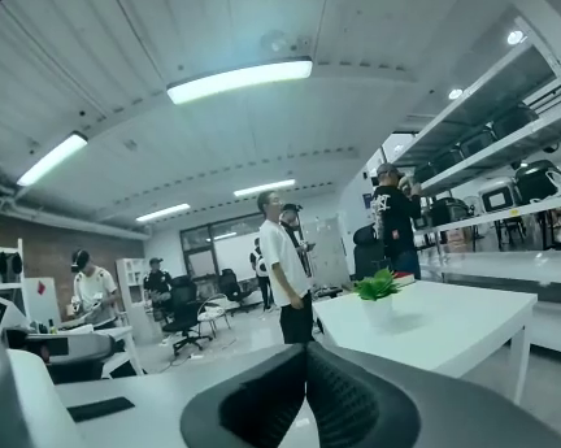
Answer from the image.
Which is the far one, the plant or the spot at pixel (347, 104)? the spot at pixel (347, 104)
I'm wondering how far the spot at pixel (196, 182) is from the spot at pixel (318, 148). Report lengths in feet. around 8.8 ft
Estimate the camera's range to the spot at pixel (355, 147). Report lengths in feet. around 13.3 ft
